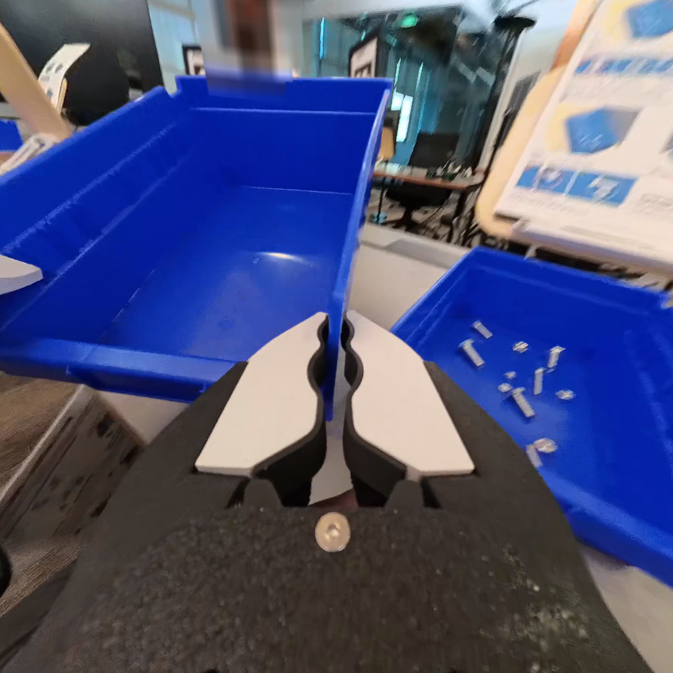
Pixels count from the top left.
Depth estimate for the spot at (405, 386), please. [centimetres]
8.5 cm
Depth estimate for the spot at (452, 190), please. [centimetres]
234.0 cm
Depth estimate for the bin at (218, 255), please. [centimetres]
27.1 cm
